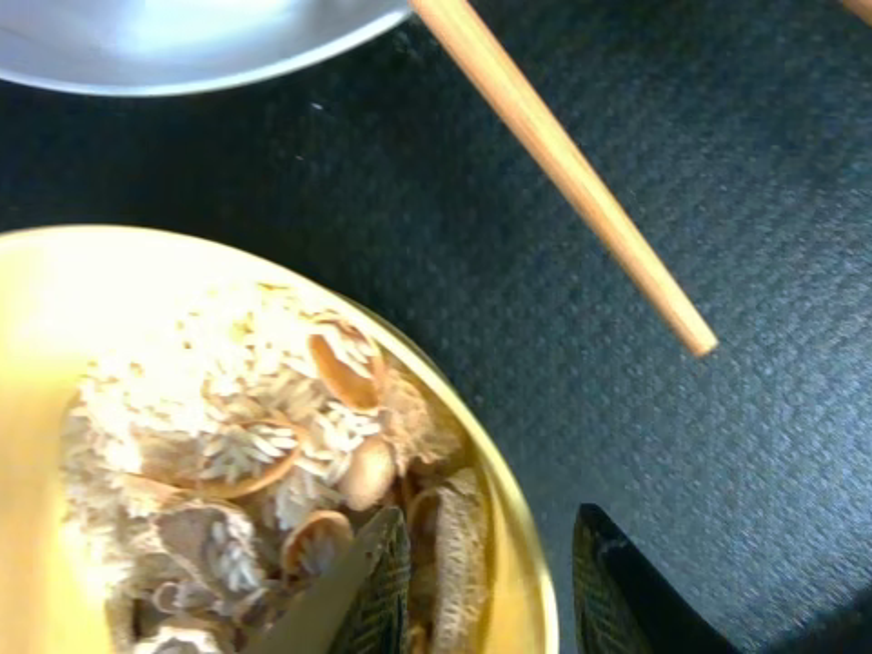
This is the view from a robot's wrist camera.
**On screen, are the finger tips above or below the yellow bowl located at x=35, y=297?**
below

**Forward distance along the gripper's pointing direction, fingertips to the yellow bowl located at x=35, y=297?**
0.8in

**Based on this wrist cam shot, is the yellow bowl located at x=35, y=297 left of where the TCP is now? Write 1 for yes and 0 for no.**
1

